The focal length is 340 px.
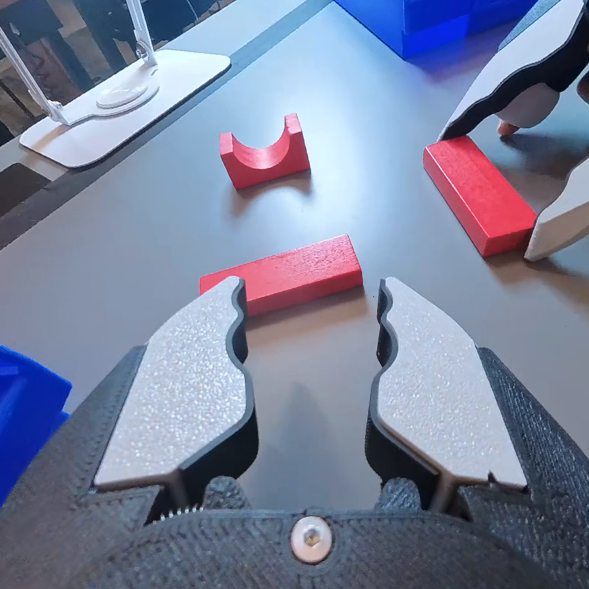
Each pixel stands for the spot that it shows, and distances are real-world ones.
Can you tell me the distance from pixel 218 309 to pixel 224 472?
49 mm

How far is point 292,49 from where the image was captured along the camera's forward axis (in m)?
0.404

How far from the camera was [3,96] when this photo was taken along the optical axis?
8.616ft

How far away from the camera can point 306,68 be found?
36.8cm

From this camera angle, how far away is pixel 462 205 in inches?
7.57

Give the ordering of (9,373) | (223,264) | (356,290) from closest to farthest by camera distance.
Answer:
1. (9,373)
2. (356,290)
3. (223,264)

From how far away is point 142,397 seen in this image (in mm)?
78

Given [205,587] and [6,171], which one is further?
[6,171]

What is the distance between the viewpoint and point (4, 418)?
13.9cm

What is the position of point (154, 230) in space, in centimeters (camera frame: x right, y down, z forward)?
(-10.4, -4.8, 26.8)

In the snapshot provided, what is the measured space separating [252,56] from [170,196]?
248 millimetres

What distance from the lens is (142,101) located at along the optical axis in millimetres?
397

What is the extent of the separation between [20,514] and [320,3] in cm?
60.2

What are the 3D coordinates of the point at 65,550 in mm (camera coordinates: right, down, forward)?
(-34, 38, 53)

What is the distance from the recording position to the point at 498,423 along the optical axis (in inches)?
2.69

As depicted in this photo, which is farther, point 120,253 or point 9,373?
point 120,253

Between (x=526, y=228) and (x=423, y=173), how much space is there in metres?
0.086
